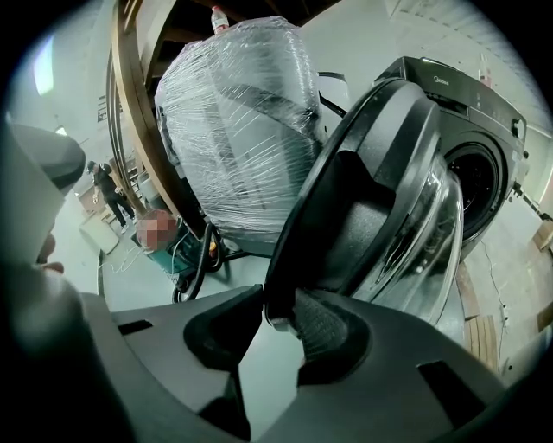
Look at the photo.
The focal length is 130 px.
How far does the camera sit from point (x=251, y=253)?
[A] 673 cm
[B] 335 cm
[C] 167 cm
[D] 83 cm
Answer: D
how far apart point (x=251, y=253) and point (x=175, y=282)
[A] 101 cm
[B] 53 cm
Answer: B
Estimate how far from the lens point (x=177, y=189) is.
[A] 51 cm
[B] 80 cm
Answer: B
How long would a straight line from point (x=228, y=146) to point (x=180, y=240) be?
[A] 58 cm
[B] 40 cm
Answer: A
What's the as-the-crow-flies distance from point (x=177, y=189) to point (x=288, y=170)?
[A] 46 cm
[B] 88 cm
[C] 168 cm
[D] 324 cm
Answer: B
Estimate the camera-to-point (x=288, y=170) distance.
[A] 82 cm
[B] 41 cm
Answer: B
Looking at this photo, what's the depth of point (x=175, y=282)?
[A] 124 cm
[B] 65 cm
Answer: B
